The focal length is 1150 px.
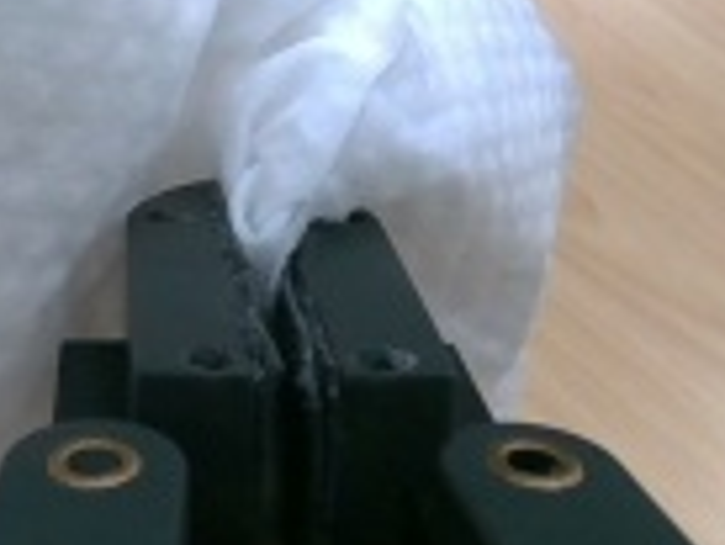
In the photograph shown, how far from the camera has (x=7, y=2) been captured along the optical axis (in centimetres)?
9.1

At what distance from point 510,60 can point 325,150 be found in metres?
0.028

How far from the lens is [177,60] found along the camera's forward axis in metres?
0.097

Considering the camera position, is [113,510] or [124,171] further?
[124,171]

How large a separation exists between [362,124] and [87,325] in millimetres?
30

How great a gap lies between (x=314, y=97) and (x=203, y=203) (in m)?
0.013

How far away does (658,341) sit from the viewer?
282 millimetres

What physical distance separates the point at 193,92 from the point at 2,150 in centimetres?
1.7

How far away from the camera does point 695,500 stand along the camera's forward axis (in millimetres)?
253

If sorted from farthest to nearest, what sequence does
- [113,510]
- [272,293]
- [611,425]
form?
[611,425] → [272,293] → [113,510]

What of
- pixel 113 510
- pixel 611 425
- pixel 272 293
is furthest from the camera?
pixel 611 425

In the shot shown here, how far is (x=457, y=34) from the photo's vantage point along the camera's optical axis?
0.110 metres

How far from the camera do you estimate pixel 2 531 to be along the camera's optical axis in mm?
62

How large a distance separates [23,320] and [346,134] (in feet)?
0.107

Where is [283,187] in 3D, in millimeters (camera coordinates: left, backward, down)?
(7, -97, -7)

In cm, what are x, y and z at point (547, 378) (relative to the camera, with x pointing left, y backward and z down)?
(-3.9, -26.2, 2.3)

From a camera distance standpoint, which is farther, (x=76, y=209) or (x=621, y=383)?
(x=621, y=383)

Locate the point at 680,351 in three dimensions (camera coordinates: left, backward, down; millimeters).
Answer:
(-71, -282, 18)

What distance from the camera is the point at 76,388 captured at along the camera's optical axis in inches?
3.21

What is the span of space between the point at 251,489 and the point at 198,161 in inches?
1.39

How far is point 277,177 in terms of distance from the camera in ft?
0.320

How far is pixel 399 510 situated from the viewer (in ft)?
0.257
